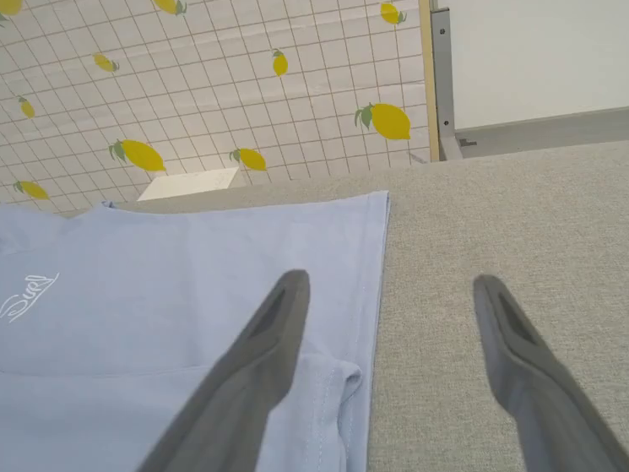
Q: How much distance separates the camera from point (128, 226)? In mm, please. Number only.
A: 442
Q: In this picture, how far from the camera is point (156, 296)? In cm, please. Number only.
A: 34.5
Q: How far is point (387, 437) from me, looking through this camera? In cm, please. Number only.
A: 21.3
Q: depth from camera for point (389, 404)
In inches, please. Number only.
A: 8.9
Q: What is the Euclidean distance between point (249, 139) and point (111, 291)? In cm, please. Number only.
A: 62.1
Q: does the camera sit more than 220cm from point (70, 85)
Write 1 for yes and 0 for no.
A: 0
